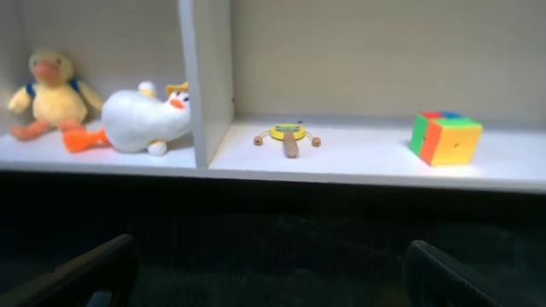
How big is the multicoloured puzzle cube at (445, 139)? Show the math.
True size ≈ 6.9 cm
Edge pixels: (440, 166), (451, 112)
Apparent size = sqrt((451 - 440)^2 + (166 - 112)^2) = 55 px
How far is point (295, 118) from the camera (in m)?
0.472
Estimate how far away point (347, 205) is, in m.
0.405
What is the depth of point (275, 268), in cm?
30.6
